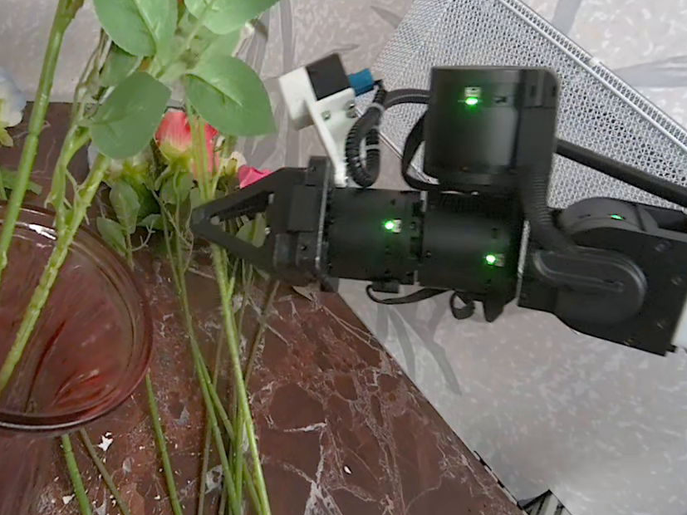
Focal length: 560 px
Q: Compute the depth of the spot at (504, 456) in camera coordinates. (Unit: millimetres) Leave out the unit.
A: 780
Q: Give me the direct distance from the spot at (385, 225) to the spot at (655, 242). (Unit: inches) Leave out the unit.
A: 5.3
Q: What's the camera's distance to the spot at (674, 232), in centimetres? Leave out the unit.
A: 31.1
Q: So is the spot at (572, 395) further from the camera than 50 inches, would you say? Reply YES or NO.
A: NO.
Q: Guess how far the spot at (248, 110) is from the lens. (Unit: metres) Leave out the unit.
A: 0.224
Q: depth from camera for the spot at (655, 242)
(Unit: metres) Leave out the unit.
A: 0.306
